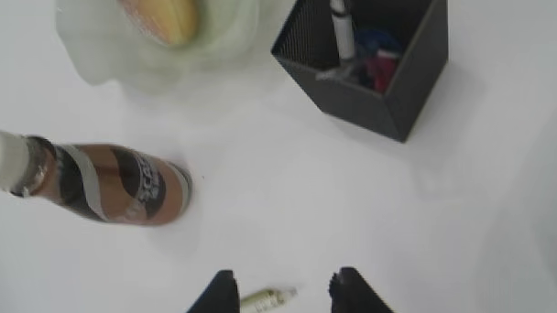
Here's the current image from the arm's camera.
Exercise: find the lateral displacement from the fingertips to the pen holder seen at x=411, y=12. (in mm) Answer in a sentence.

The lateral offset of the pen holder seen at x=411, y=12 from the gripper fingertips is 84 mm to the right.

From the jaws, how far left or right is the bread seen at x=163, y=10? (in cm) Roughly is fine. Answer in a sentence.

Lining my fingers up with the bread seen at x=163, y=10 takes a sideways move of 9 cm to the left.

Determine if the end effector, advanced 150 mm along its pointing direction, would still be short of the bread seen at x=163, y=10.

yes

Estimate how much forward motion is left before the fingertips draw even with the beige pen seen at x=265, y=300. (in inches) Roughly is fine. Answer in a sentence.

The remaining forward travel before the fingers are even with the beige pen seen at x=265, y=300 is 7 in.

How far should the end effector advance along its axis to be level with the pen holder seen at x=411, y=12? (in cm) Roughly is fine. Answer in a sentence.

The remaining forward travel before the fingers are even with the pen holder seen at x=411, y=12 is 20 cm.

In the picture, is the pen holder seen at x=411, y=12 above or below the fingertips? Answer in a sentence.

The pen holder seen at x=411, y=12 appears above the fingertips in the picture.

